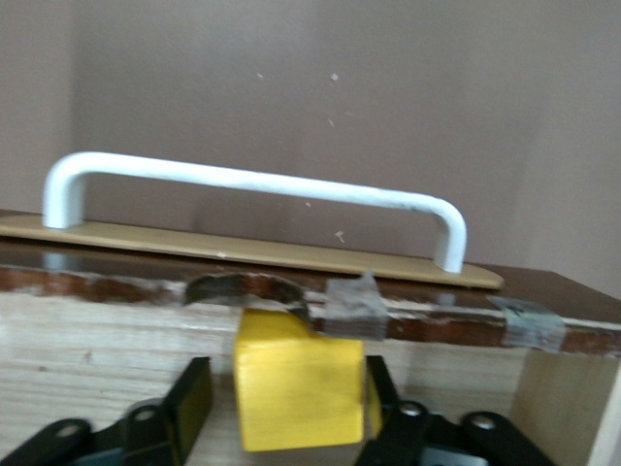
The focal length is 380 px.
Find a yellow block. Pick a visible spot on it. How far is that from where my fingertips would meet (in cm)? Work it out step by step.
Where the fingertips would meet: at (288, 371), depth: about 16.4 cm
Yellow block: at (298, 378), depth: about 13.4 cm
Ahead = object depth - fingertip depth = 13.4 - 16.4 = -3.0 cm
Right of the fingertips: about 0.6 cm
Down from the fingertips: about -0.8 cm
Distance = sqrt(ahead^2 + right^2 + down^2) = sqrt((-3.0)^2 + 0.6^2 + (-0.8)^2) = 3.2 cm
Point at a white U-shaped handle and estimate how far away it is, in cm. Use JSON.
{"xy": [65, 183], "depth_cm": 13.5}
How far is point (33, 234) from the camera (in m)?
0.129
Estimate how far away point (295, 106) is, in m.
0.279
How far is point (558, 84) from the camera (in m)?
0.289
